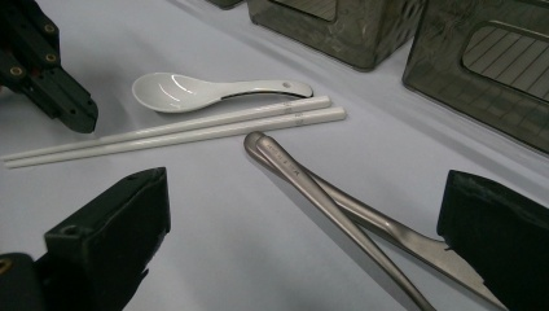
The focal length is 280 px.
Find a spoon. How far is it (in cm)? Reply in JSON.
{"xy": [172, 93], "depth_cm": 23.5}
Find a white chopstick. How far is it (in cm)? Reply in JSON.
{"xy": [307, 118], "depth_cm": 19.9}
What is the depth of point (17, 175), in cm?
20.1
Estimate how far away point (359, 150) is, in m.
0.181
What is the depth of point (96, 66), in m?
0.277
